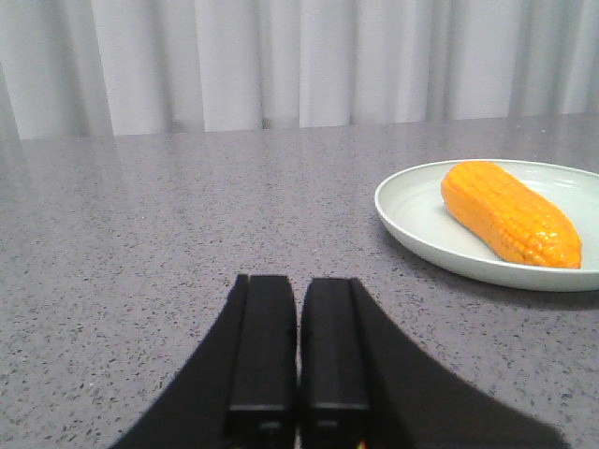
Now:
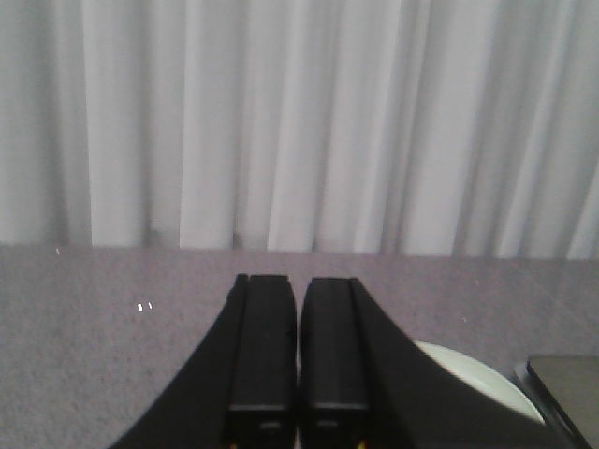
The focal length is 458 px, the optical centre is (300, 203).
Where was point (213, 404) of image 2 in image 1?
on the gripper
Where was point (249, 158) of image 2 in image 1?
[269, 20]
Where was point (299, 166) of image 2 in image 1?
[326, 21]
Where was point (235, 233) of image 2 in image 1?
[263, 118]
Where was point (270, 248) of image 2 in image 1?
[302, 126]
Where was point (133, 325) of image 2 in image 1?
[159, 184]
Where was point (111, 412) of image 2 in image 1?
[138, 241]
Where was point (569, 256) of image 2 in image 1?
out of view
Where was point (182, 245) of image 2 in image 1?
[207, 129]
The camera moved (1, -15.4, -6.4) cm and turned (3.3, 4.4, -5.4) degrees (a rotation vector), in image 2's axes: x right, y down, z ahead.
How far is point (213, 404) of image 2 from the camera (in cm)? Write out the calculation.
Match in image 1: it moves with the camera, so can't triangulate
Depth ≈ 6.8 cm
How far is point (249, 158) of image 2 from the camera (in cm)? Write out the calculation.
Match in image 1: (269, 20)
Lens distortion: small
With the camera's turn undone = (269, 20) rotated by (-3.3, -4.4, 5.4) degrees = (250, 45)
Parallax in y = 45 - 158 = -113 px
Pixels from centre = 45 - 203 = -158 px
Depth = (focal length × move down - pixels from centre × move ahead) / parallax = (458 × (-15.4) - (-158) × (-6.4)) / (-113) = (-7053.2 - 1011.2) / (-113) = -8064.4 / (-113) = 71.4 cm
